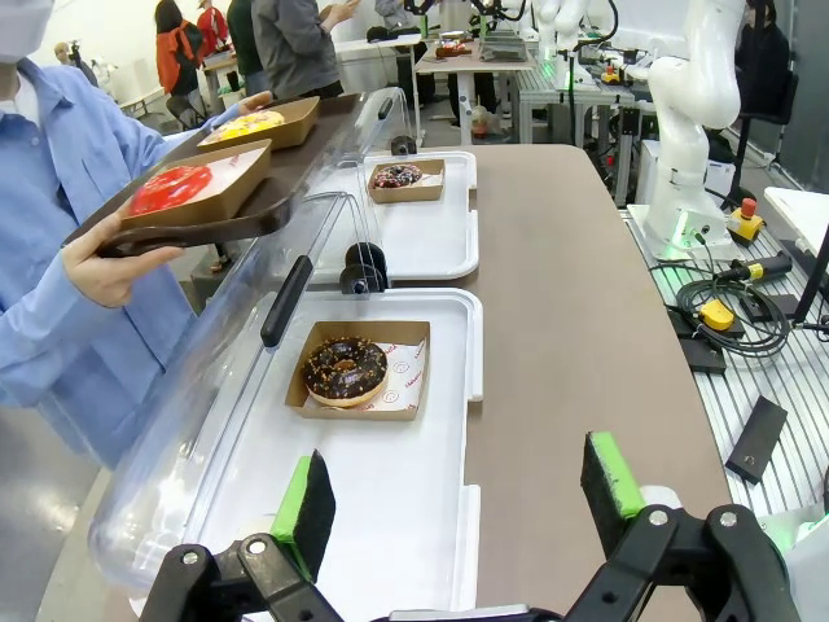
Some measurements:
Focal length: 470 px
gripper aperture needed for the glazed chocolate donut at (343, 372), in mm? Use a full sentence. The width across the glazed chocolate donut at (343, 372) works out to 92mm.
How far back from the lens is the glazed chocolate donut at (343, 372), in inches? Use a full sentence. The distance from the camera to the glazed chocolate donut at (343, 372) is 19.6in.
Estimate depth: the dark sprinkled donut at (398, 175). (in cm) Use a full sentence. The dark sprinkled donut at (398, 175) sits 86.8cm from the camera.
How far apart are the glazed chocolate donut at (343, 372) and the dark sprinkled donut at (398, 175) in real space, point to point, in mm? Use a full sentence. A string stretched from the glazed chocolate donut at (343, 372) to the dark sprinkled donut at (398, 175) would measure 497mm.
